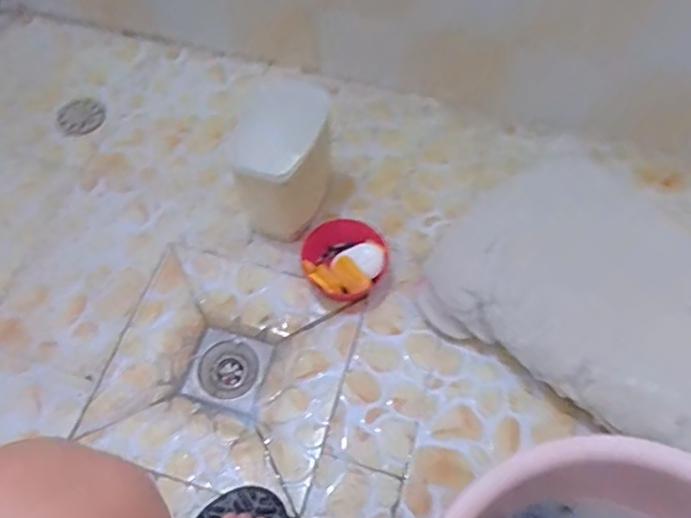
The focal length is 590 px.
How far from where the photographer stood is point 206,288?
82.0cm

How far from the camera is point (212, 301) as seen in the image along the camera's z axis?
2.656 feet

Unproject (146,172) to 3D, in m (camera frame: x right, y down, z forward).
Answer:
(-0.309, -0.135, 0.920)

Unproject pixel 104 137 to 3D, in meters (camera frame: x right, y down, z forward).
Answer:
(-0.388, -0.195, 0.952)

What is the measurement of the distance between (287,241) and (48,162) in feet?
1.266

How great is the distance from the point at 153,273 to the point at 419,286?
1.207ft

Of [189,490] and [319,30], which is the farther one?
[319,30]

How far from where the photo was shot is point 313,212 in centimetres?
88.0

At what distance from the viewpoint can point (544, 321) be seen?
70.4 cm

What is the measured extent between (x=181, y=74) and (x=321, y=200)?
1.195 ft

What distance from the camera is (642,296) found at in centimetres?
69.5

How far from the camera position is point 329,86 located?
982 mm

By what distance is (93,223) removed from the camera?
2.859 feet

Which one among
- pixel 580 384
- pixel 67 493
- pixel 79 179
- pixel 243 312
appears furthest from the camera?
pixel 79 179

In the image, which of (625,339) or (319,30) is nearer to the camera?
(625,339)

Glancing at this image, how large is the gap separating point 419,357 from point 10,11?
88.2 centimetres

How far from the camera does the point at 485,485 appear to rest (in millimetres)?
551

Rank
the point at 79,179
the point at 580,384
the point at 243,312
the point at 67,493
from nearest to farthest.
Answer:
the point at 67,493 → the point at 580,384 → the point at 243,312 → the point at 79,179

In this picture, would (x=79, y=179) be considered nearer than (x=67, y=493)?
No

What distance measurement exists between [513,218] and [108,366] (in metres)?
0.548

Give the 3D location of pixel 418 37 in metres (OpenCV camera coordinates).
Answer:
(0.116, -0.351, 0.939)

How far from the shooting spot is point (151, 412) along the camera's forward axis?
0.743 metres

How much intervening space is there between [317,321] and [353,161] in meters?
0.271
